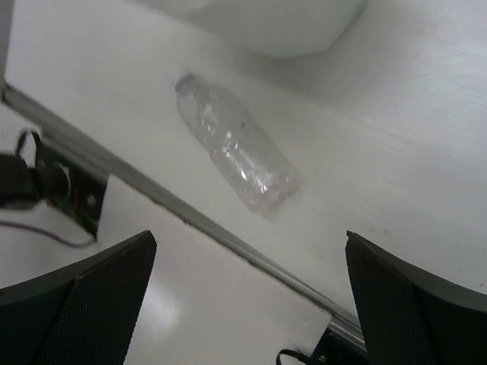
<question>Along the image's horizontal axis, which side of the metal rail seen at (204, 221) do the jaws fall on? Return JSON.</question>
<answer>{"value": "right"}</answer>
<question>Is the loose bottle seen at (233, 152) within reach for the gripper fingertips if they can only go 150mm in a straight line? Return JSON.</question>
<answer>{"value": false}</answer>
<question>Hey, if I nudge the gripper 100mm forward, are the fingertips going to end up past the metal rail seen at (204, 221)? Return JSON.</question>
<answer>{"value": false}</answer>
